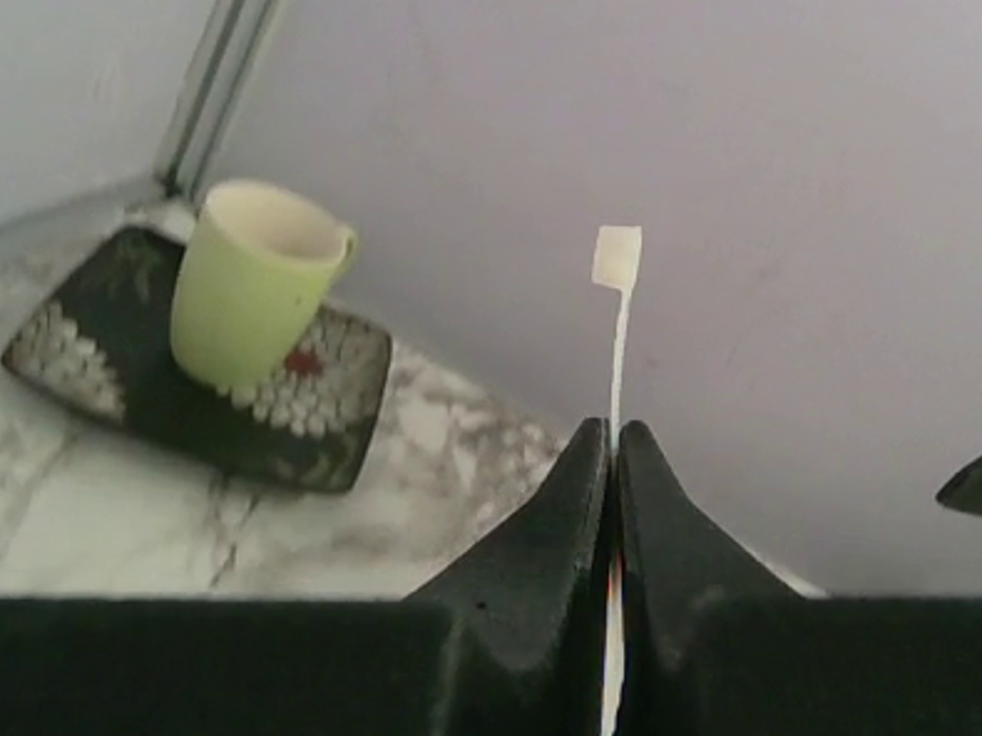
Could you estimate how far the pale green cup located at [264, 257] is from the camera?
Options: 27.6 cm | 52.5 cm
52.5 cm

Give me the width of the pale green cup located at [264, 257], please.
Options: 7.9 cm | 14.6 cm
7.9 cm

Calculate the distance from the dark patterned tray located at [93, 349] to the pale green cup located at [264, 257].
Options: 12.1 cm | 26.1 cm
12.1 cm

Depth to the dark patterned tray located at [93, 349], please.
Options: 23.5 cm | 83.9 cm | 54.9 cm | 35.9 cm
54.9 cm

